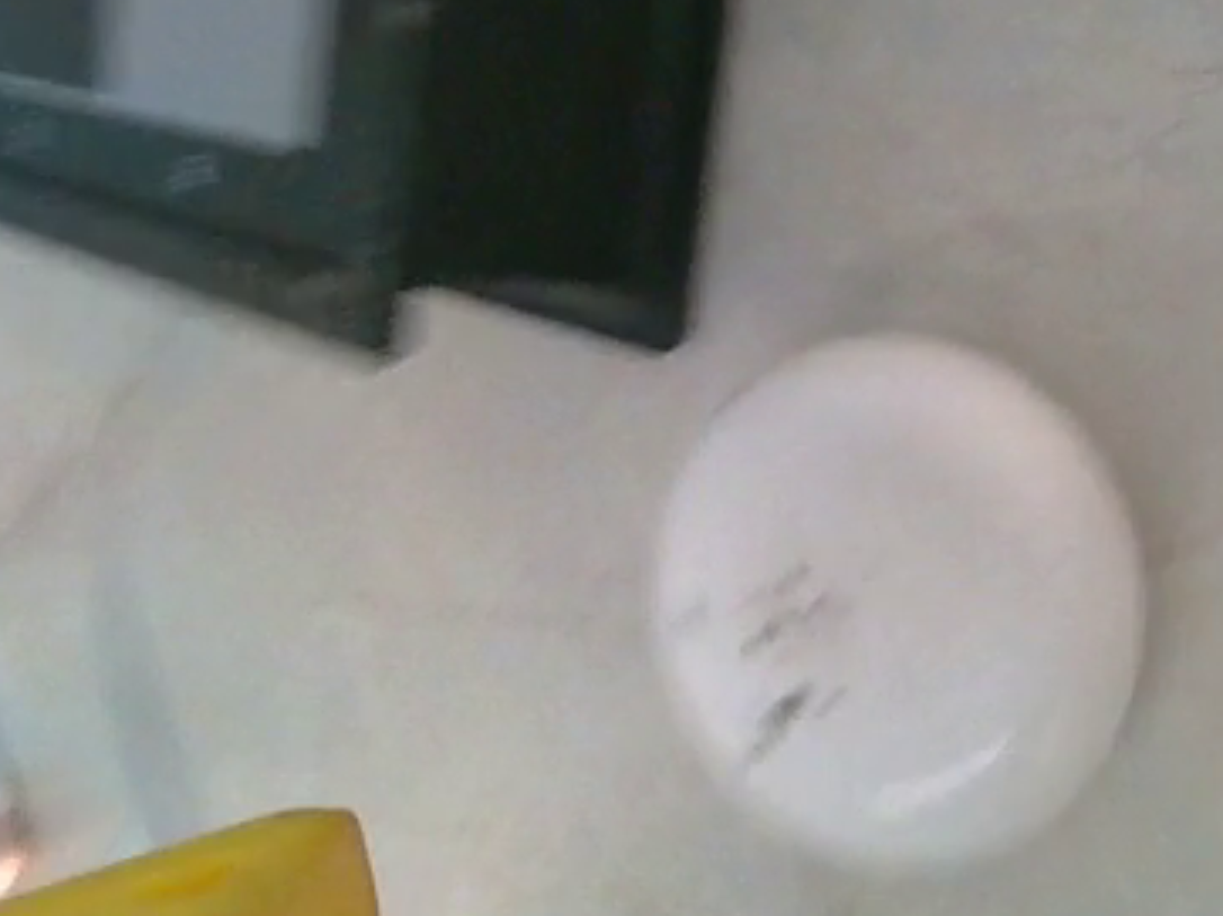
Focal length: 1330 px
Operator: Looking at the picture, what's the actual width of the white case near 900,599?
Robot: 4.8 cm.
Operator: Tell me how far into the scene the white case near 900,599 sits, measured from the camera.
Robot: 11.5 cm.
